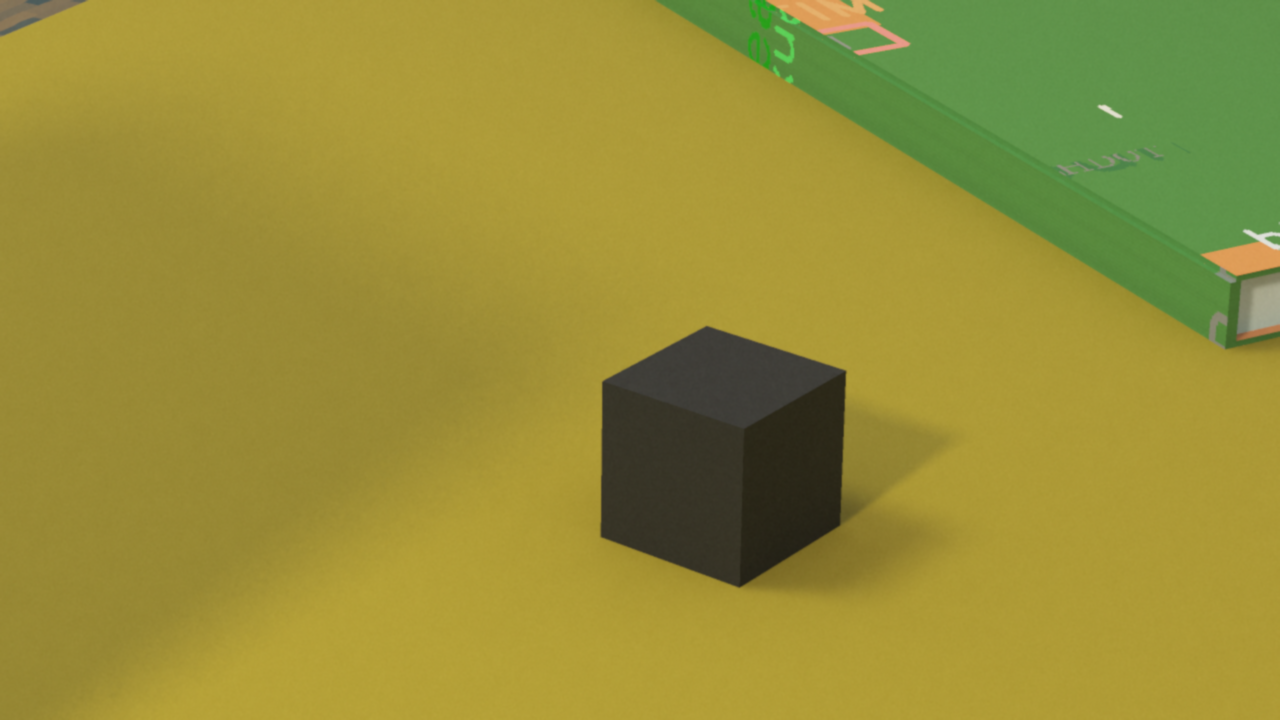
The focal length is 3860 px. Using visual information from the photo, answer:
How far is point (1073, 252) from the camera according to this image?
0.61 m

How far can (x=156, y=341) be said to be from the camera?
1.885 ft

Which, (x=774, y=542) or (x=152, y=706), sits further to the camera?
(x=774, y=542)

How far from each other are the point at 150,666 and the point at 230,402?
0.256ft

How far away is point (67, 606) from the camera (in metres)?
0.50

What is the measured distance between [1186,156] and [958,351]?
6.5 centimetres

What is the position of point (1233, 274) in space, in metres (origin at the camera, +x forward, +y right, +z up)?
(0.573, 0.088, 0.013)

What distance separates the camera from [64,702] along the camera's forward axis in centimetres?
47.6

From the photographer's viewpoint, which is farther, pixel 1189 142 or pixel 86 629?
pixel 1189 142

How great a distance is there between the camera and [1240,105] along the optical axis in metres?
0.64

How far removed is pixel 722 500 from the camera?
50.3 cm

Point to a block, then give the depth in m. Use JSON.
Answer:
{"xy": [722, 454], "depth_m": 0.500}

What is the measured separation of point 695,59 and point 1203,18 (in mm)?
90

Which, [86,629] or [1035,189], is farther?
[1035,189]

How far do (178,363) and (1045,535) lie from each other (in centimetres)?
13.3

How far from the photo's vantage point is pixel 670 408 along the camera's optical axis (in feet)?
1.65

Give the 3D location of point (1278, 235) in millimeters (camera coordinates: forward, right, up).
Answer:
(587, 97, 19)

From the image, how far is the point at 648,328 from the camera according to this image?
1.908 ft
